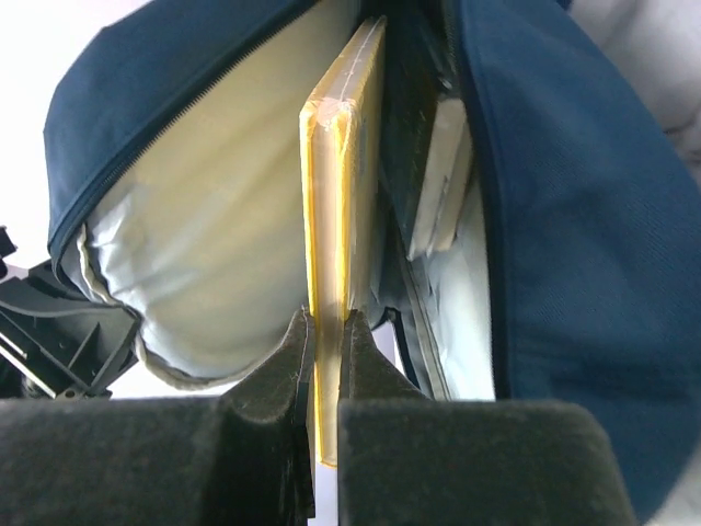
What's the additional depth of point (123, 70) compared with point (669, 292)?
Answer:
From the camera, point (123, 70) is more distant than point (669, 292) by 4.2 cm.
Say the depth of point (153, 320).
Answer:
From the viewpoint of this photo, point (153, 320) is 27.0 cm away.
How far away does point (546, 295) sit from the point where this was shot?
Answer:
The camera sees point (546, 295) at a depth of 14.2 cm.
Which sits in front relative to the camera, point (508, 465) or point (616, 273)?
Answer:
In this photo, of point (508, 465) and point (616, 273), the one closer to the camera is point (508, 465).
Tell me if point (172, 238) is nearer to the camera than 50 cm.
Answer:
Yep.
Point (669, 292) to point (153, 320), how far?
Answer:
Between point (669, 292) and point (153, 320), the distance is 26.5 cm.
